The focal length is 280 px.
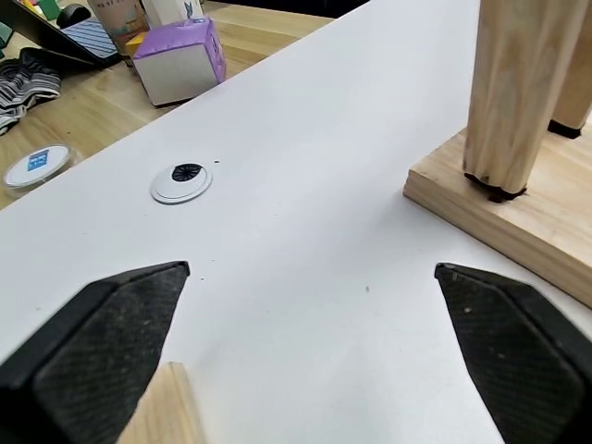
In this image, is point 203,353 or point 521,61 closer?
point 521,61

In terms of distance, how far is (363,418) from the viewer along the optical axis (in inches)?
5.75

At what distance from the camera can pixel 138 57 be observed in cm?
36.8

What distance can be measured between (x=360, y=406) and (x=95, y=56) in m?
0.690

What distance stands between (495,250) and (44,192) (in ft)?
1.366

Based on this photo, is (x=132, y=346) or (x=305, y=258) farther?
(x=305, y=258)

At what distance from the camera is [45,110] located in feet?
1.459

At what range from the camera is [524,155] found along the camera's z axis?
0.160m

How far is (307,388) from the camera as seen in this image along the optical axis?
15.7 cm

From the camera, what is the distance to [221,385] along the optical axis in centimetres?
16.4

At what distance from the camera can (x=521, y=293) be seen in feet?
0.211

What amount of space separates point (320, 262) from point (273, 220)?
5.8 centimetres

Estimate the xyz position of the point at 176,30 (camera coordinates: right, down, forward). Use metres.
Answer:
(-0.181, -0.298, 0.391)

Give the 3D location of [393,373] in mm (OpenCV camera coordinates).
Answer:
(49, 72, 156)

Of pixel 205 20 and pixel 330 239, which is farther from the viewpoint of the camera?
pixel 205 20

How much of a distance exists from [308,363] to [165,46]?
42.6cm

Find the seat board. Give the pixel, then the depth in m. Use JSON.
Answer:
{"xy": [504, 208], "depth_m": 0.178}

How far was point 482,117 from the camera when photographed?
162 mm
